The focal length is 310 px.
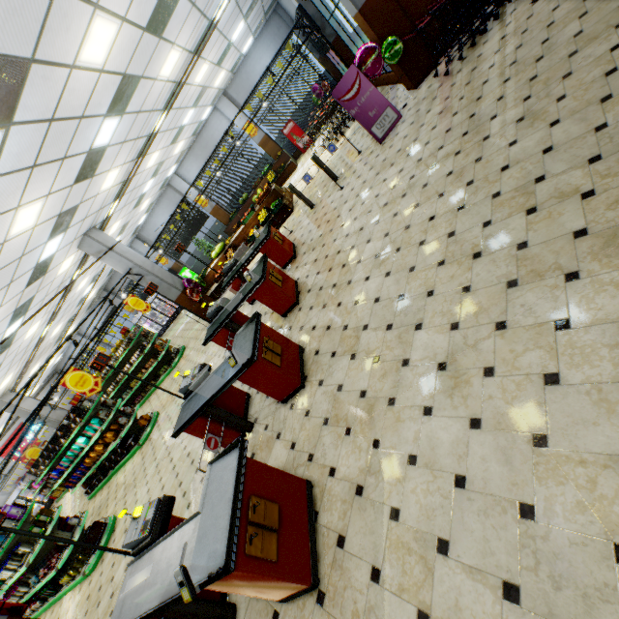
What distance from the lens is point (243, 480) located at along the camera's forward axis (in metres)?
2.82

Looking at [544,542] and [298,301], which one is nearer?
[544,542]

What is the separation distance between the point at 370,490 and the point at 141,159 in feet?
35.7

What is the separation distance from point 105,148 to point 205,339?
17.2 ft

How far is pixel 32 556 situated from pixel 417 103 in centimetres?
1361

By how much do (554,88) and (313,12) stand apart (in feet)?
35.4

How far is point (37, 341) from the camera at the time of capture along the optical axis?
44.9 feet

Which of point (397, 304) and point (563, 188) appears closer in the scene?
point (563, 188)

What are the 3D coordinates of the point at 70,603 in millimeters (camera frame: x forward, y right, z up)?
(7371, -5701, -6991)

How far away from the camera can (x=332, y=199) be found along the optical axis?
8.58 m

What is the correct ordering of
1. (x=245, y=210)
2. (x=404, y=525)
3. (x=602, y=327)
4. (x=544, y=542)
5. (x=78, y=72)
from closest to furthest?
(x=544, y=542)
(x=602, y=327)
(x=404, y=525)
(x=78, y=72)
(x=245, y=210)

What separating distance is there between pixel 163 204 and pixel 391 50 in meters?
16.3

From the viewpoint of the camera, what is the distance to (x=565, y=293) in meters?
2.43

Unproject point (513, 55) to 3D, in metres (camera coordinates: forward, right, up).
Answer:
(5.10, 3.36, 4.18)

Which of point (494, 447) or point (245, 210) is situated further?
point (245, 210)

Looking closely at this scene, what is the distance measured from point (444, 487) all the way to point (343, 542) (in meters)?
1.09

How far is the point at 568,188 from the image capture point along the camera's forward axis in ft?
9.60

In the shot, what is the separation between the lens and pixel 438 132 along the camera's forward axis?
5.69 m

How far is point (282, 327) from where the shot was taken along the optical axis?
641 centimetres

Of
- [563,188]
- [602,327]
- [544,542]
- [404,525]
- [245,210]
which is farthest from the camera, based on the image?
[245,210]

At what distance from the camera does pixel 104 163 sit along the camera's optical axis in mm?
7922

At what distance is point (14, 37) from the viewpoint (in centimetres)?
340

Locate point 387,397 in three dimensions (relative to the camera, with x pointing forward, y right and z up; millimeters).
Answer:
(3256, 819, -921)
